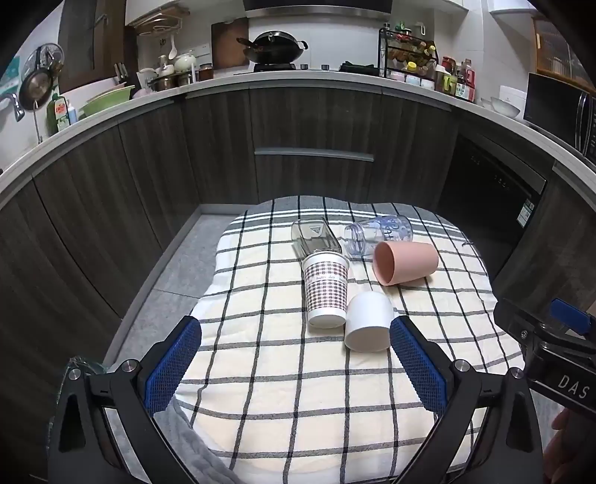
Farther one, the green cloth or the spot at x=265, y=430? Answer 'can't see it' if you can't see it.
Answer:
can't see it
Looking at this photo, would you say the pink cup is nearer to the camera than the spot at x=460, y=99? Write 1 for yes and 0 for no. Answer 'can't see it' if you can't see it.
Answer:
1
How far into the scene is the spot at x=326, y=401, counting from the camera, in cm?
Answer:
23.8 cm
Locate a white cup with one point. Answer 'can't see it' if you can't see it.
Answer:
x=367, y=322
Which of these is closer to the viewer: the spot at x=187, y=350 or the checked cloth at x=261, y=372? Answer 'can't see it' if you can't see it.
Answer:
the spot at x=187, y=350
